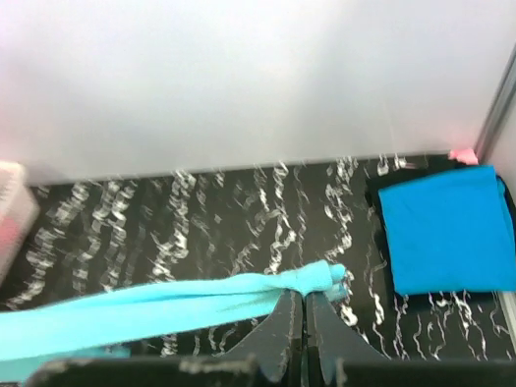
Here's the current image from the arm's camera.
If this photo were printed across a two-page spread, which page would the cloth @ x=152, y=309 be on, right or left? Left.
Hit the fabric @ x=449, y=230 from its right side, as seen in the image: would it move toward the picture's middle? Yes.
